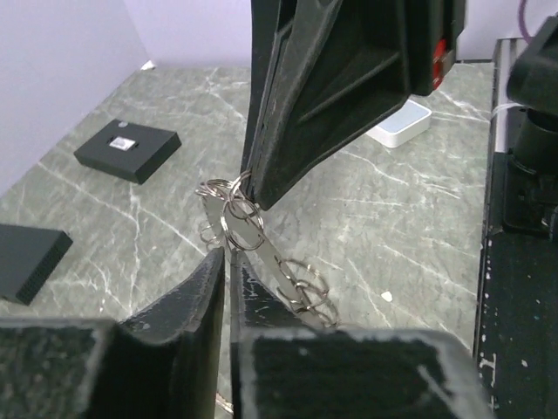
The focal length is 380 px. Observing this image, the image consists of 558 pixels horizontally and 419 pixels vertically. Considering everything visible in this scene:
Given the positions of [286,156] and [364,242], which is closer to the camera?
[286,156]

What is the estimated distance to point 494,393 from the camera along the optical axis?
0.965ft

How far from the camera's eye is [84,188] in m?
0.566

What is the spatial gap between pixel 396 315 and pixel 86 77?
71.9 cm

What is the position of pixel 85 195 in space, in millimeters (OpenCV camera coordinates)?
(-299, -22, 554)

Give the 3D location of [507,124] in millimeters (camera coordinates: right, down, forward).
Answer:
(274, -102, 478)

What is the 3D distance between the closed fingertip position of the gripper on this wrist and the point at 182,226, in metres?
0.340

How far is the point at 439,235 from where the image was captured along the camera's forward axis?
398 mm

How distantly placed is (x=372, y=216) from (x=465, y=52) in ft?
1.272

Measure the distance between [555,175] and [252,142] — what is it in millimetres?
378

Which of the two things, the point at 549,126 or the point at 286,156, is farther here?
the point at 549,126

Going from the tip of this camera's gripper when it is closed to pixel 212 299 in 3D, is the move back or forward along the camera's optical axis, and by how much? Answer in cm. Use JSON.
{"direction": "back", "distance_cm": 5.6}

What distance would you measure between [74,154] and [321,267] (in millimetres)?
460

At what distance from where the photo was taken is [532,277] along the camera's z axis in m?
0.350

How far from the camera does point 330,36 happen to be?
0.452 ft

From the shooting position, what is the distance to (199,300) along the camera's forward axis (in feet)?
0.293

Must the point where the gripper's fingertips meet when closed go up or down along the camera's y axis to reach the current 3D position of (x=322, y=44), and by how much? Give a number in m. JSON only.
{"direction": "up", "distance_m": 0.074}

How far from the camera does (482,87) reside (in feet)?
1.807

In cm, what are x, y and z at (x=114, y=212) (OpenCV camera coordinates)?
(-23.3, 0.4, 51.4)

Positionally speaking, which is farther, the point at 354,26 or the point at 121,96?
the point at 121,96

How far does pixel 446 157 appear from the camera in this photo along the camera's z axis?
470 mm

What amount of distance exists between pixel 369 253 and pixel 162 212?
27.1 cm

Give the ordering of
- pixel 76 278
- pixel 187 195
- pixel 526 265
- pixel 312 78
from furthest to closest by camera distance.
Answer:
pixel 187 195 > pixel 76 278 > pixel 526 265 > pixel 312 78

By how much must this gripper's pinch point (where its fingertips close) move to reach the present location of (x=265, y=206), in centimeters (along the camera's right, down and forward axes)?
(1.5, -2.0, 0.9)

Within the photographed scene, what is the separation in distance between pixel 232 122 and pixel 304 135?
0.479 m

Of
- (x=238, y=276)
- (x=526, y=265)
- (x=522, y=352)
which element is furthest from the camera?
(x=526, y=265)

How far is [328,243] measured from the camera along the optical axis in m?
0.415
